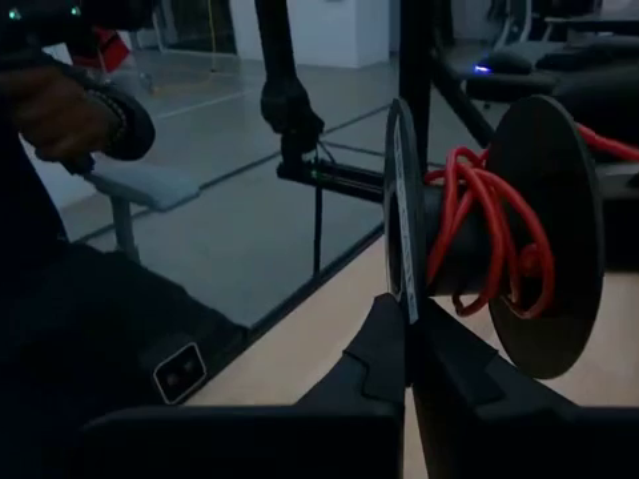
Relative to the camera, the spot at pixel (487,77) sits at a depth of 0.91 meters.
Along the camera's viewing axis, the spool located at (521,238) is 0.11 meters out.
The camera is separated from the spot at pixel (478,133) by 0.56 meters.
Relative to the camera, the spot at pixel (241,24) sits at a depth of 5.45 meters.
The z-distance from the camera to the spot at pixel (430,422) is 0.08 meters.
